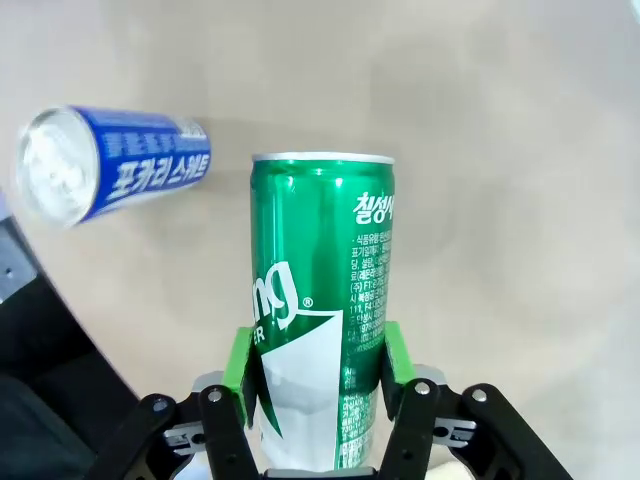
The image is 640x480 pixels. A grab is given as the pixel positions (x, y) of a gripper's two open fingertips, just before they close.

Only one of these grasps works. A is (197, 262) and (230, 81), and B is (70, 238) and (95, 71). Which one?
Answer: B

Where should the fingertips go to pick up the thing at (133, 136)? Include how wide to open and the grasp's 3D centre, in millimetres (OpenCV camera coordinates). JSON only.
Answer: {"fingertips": [[90, 86], [101, 238]], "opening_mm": 74, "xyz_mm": [-106, -39, 144]}

